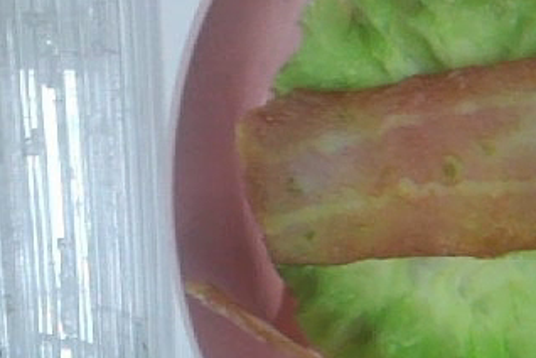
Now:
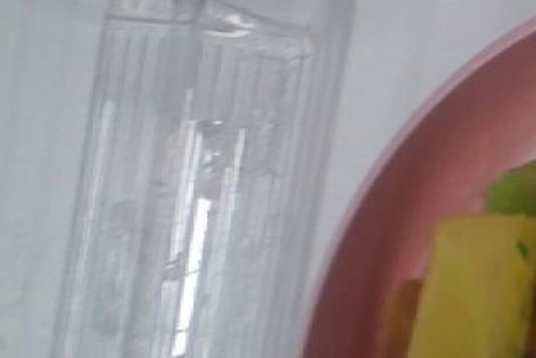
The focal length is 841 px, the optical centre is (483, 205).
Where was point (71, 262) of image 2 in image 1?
out of view
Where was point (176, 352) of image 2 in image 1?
[55, 235]
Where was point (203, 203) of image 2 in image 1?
[47, 92]
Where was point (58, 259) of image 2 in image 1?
out of view
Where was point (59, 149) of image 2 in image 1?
out of view
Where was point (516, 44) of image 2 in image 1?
out of view
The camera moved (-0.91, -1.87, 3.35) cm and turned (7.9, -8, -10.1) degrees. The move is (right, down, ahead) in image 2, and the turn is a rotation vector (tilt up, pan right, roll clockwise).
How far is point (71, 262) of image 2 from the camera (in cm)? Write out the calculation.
In image 1: out of view, so can't triangulate
Depth by eye ~ 33.0 cm
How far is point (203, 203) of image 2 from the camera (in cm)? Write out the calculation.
In image 1: (47, 92)
Lens distortion: too large to triangulate
Depth by eye ~ 28.4 cm
